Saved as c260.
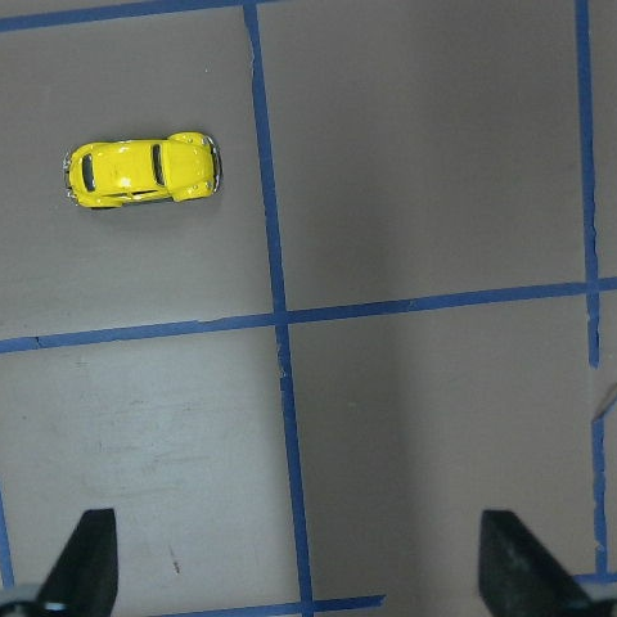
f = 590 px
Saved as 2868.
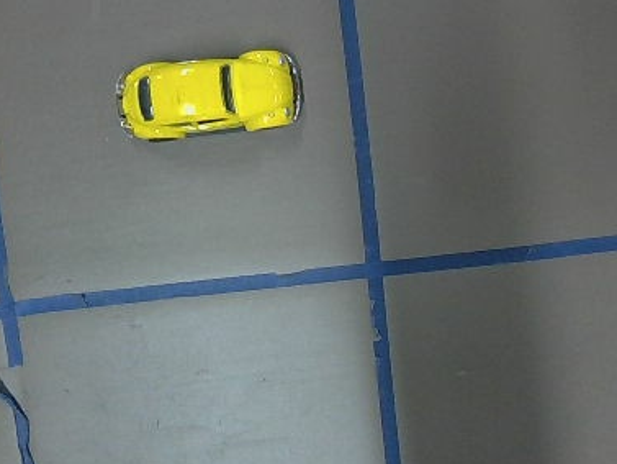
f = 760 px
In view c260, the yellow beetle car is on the left.
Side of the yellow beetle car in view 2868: left.
